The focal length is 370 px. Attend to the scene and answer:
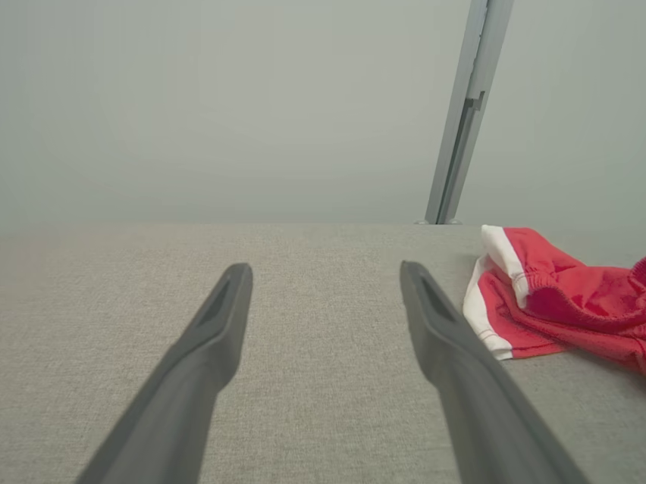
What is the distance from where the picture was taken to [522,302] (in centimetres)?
26.8

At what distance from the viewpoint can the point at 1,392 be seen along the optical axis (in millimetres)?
218

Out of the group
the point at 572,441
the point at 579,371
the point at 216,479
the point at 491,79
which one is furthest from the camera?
the point at 491,79

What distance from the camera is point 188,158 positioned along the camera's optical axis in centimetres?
66.6

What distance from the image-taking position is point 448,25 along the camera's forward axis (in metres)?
0.610

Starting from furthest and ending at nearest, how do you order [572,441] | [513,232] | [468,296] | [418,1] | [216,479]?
1. [418,1]
2. [513,232]
3. [468,296]
4. [572,441]
5. [216,479]

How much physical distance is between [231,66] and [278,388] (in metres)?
0.545

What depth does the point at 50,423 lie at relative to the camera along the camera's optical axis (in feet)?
0.659

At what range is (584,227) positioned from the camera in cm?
83.9

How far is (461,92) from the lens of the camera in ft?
2.202

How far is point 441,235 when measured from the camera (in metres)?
0.438

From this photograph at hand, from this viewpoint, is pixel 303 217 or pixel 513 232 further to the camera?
pixel 303 217

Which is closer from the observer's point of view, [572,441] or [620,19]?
[572,441]

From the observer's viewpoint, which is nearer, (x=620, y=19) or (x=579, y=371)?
(x=579, y=371)

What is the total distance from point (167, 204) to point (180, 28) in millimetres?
299

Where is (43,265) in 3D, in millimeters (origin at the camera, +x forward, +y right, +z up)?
(347, -261, -22)

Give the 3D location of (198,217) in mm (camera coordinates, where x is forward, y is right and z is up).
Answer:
(723, -240, 47)

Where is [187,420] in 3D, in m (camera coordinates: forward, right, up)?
(0.064, -0.023, -0.031)

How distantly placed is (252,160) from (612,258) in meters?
0.557

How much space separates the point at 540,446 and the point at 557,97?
0.815 metres

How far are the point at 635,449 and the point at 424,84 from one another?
0.603m

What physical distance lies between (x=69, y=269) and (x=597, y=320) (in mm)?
428

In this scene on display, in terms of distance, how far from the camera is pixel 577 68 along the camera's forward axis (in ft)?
2.179
